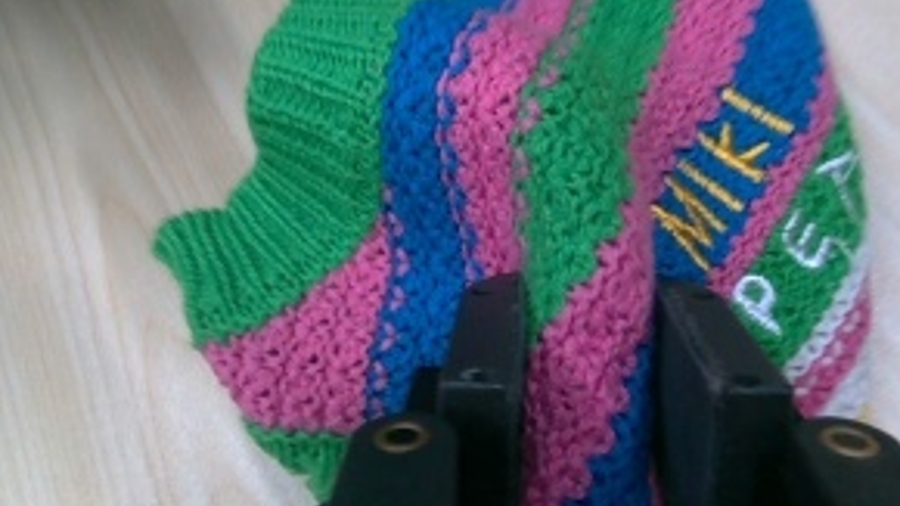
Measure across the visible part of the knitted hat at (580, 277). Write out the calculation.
Actual size: about 11.9 cm
Edges: (178, 277), (861, 277)
Size in the image = 861 - 178 = 683 px
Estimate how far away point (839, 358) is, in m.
0.099
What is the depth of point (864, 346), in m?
0.105
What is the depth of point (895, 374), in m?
0.126
